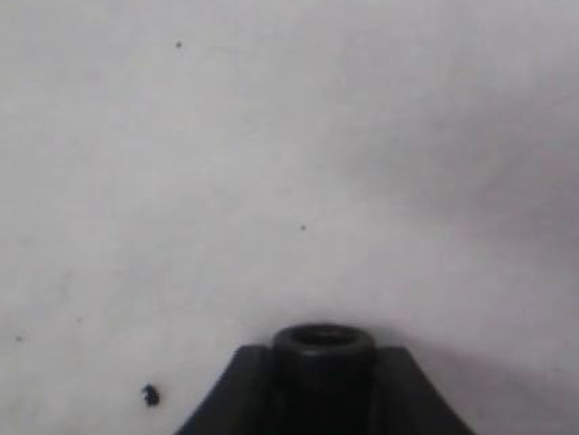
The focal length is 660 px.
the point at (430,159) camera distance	5.1 in.
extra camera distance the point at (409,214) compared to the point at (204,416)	1.5 in.
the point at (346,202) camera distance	5.1 in.
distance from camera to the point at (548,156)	5.1 in.
